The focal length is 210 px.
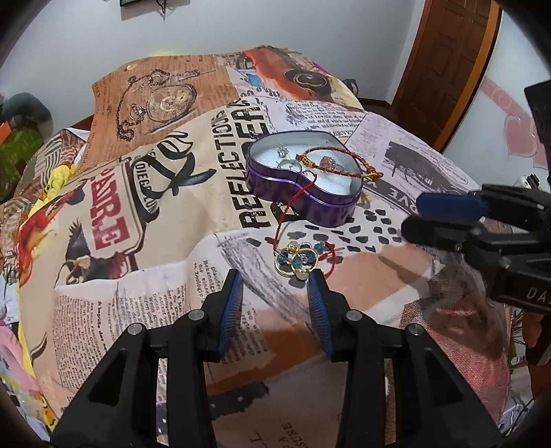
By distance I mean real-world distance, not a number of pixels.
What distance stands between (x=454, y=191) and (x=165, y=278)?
33.8 centimetres

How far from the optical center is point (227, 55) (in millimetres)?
598

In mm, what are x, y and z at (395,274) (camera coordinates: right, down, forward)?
(87, 38, 133)

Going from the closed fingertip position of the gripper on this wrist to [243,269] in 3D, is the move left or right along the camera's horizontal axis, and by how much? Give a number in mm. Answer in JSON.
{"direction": "left", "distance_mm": 20}

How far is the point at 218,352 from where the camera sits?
0.209 feet

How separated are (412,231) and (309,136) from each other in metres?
0.139

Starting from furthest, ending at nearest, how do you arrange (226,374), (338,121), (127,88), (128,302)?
(127,88)
(338,121)
(128,302)
(226,374)

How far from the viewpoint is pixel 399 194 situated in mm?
196

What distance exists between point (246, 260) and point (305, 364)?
0.075 meters

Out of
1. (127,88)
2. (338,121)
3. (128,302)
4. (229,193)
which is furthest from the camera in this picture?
(127,88)

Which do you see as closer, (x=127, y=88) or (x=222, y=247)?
(x=222, y=247)

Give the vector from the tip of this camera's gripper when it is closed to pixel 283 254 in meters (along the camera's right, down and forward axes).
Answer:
(0.005, -0.013, 0.013)

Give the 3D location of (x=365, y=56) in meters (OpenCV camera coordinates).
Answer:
(0.762, -1.416, 1.278)

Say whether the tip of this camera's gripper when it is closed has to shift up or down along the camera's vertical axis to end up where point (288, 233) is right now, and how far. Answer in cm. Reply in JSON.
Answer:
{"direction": "up", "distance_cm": 2.6}

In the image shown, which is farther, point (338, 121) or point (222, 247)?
point (338, 121)

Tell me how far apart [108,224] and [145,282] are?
0.082 m

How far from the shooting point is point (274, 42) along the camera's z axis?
3.390ft

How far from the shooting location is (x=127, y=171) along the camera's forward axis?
189 mm

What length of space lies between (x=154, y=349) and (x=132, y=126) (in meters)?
0.479

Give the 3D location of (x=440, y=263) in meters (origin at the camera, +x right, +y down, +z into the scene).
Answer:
(0.132, 0.033, 0.130)

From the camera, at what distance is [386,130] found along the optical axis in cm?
28.7

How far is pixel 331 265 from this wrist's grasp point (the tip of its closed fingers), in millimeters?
40

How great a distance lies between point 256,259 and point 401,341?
0.100m

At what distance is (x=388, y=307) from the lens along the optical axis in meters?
0.112

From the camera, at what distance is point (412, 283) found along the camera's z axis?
126 mm

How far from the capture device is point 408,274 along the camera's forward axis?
0.132 metres
